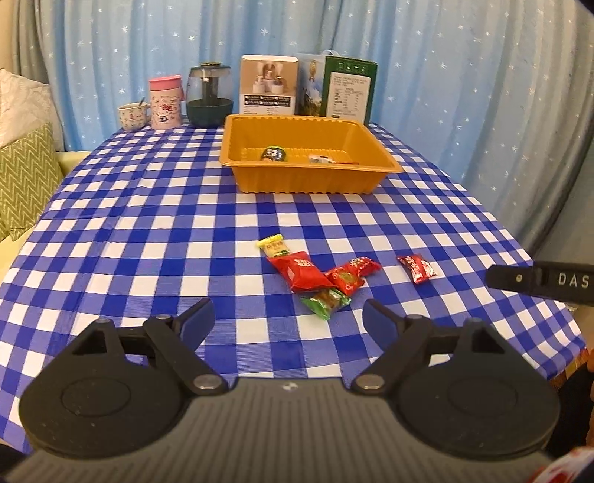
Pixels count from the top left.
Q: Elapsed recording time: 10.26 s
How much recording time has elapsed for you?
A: 10.26 seconds
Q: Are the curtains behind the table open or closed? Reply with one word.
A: Closed
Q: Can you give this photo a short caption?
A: A robot gripper reaches toward small snack packets on a checkered tablecloth, with a plastic basket behind them.
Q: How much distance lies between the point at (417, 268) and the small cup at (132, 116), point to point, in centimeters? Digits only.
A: 73.6
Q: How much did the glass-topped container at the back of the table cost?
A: I can't tell its price from a photo.
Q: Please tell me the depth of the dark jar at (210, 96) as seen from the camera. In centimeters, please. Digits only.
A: 63.2
